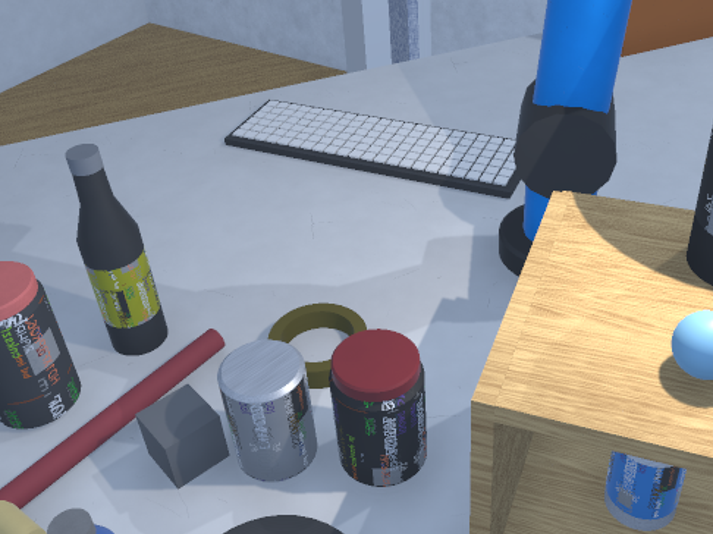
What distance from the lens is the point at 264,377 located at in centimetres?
69.3

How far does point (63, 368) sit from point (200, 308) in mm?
177

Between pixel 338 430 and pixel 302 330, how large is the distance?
0.20 m

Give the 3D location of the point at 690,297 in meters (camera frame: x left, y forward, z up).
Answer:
(-0.234, 0.578, -0.021)

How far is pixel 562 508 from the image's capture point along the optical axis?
2.237ft

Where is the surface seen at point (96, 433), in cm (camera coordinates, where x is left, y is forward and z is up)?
(24.0, 77.8, -15.3)

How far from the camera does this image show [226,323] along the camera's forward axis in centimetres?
91.8

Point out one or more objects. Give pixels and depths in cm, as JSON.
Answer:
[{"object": "can", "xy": [269, 410], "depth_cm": 68.4}, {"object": "cube", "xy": [182, 434], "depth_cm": 72.5}, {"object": "keyboard", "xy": [382, 147], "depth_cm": 116.1}]

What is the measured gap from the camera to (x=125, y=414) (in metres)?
0.80

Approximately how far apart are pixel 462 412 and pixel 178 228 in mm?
471

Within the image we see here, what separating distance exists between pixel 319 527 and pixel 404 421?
111 mm

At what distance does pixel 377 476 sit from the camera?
2.347 ft

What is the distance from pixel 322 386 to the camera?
828 mm

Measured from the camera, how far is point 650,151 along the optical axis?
44.54 inches

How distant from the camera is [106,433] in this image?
0.78 metres
